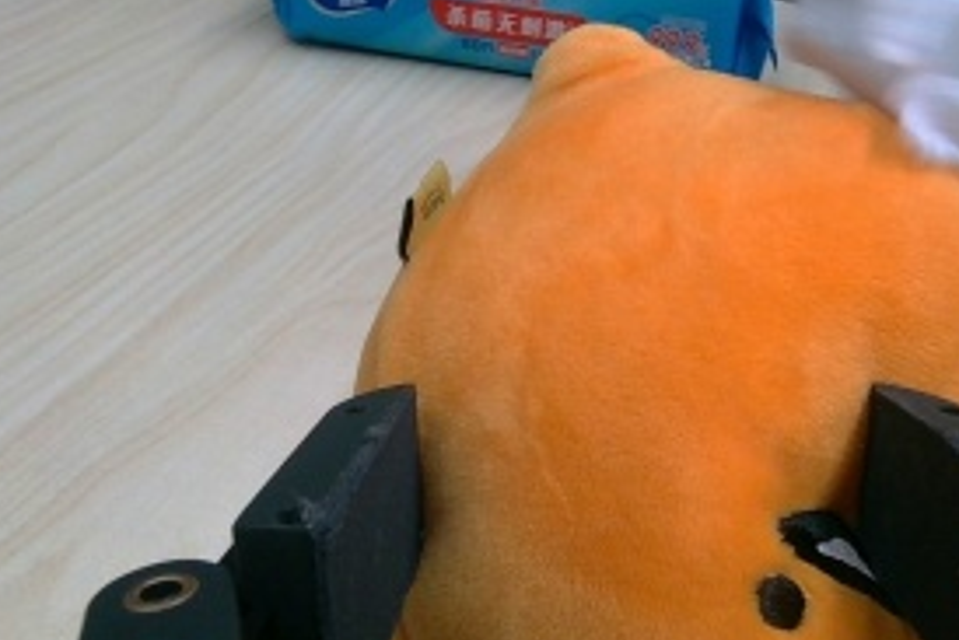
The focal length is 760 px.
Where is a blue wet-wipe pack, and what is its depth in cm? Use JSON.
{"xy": [463, 15], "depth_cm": 29.8}
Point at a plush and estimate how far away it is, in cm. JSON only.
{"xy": [701, 260], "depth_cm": 9.3}
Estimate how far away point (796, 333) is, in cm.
9.1
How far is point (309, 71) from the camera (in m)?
0.300
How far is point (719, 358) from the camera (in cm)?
9.0
